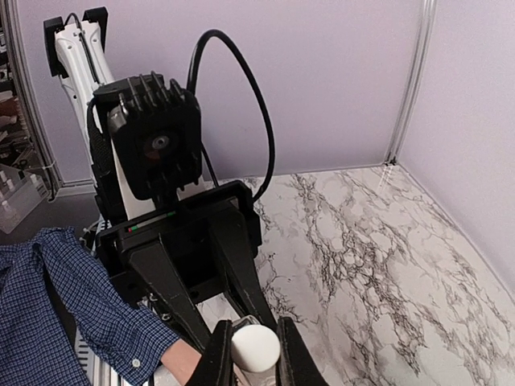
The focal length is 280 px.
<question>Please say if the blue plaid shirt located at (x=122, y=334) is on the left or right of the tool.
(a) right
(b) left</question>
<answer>(b) left</answer>
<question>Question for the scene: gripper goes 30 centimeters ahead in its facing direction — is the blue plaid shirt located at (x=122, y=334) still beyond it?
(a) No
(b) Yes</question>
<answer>(a) No</answer>
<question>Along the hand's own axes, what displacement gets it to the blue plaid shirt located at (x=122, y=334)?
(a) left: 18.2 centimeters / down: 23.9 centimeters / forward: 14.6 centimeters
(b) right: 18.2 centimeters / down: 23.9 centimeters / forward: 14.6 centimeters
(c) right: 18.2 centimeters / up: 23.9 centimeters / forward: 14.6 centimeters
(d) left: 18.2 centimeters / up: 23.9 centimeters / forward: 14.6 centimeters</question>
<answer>(a) left: 18.2 centimeters / down: 23.9 centimeters / forward: 14.6 centimeters</answer>
